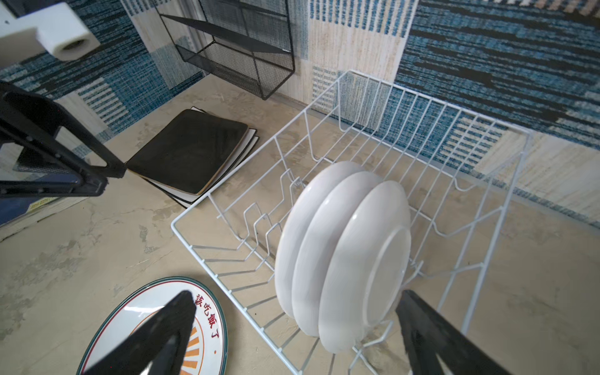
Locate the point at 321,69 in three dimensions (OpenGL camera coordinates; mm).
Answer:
(61, 266, -517)

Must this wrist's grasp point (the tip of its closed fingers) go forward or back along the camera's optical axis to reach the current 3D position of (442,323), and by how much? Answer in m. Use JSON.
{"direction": "back", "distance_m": 0.023}

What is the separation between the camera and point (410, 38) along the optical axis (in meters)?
0.371

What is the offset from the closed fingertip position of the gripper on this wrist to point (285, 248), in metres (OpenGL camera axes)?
(-0.010, -0.008, -0.112)

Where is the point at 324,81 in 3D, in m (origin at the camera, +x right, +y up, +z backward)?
(0.069, 0.245, -0.534)

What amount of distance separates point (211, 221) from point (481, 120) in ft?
1.750

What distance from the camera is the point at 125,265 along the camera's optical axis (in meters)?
0.376

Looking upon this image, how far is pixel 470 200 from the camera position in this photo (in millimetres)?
399

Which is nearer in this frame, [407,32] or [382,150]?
[407,32]

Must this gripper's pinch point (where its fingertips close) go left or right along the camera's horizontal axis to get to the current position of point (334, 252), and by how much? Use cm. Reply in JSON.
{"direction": "right", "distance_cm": 3.4}

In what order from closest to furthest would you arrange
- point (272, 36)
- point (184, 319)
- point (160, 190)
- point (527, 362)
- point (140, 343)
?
point (140, 343), point (184, 319), point (527, 362), point (160, 190), point (272, 36)

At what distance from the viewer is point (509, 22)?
11.46 inches

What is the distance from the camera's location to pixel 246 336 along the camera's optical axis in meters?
0.307

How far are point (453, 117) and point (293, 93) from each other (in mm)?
400

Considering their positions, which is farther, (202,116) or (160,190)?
(202,116)

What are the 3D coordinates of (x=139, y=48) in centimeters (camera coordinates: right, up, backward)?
(-44.6, 36.2, -59.8)

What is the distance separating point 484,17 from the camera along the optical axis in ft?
0.990

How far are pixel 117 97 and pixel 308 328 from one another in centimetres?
75.2

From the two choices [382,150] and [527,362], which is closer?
[527,362]

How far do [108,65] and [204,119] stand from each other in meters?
0.315

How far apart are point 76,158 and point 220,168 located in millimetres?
275

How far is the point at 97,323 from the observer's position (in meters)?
0.329

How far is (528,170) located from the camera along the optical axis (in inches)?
15.22

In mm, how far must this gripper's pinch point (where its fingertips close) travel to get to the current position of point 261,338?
266

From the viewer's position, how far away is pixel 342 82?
0.503 metres

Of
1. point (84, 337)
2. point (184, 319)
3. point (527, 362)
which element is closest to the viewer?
point (184, 319)

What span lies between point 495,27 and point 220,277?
0.548 metres
